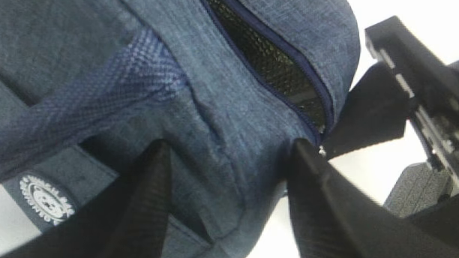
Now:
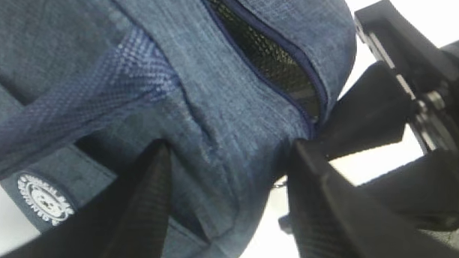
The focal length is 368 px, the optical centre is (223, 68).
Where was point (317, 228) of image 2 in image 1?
on the gripper
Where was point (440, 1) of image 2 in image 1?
[443, 1]
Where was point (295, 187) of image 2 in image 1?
on the gripper
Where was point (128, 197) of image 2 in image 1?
on the gripper
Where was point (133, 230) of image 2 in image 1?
on the gripper
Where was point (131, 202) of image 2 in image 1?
on the gripper
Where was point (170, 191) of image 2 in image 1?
on the gripper
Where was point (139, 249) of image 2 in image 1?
on the gripper
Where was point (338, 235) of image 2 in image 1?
on the gripper
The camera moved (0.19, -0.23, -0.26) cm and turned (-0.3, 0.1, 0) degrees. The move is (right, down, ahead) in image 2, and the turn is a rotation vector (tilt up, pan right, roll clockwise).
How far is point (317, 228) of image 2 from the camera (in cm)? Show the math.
Match in image 1: it moves with the camera, so can't triangulate
Depth ≈ 8.8 cm
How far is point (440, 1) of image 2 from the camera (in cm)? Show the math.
Match in image 1: (443, 1)
Lens distortion: small
With the camera's turn undone = (443, 1) rotated by (0.3, -0.1, 0) degrees = (442, -1)
Parallax in x = 442 - 440 = 2 px, too small to triangulate
Depth ≈ 59.3 cm
